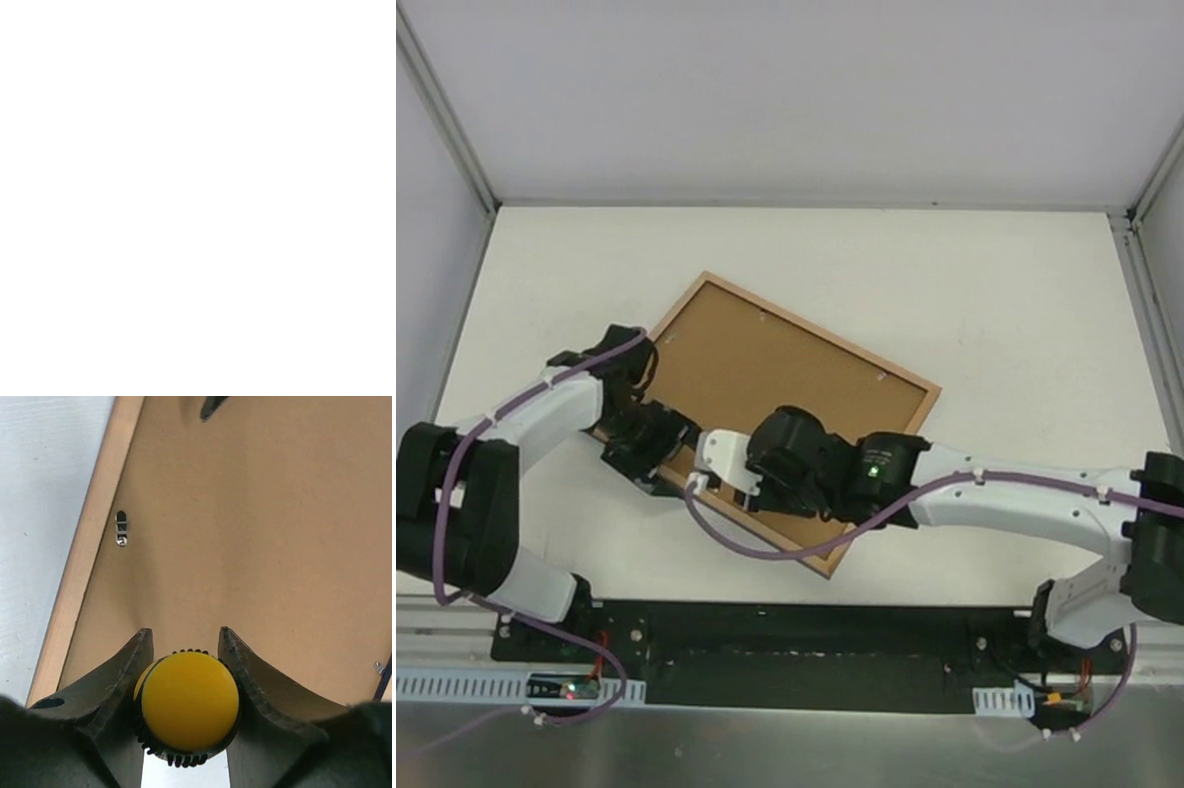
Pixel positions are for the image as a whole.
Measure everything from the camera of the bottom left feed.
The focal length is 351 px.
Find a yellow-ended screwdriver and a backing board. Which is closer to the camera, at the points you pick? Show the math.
Yellow-ended screwdriver: pixel (188, 701), depth ≈ 9.0 cm
Backing board: pixel (284, 543), depth ≈ 28.6 cm
Compare the depths: 9.0 < 28.6
Closer to the camera: yellow-ended screwdriver
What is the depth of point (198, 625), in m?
0.278
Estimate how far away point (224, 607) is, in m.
0.282
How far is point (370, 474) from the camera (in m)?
0.300
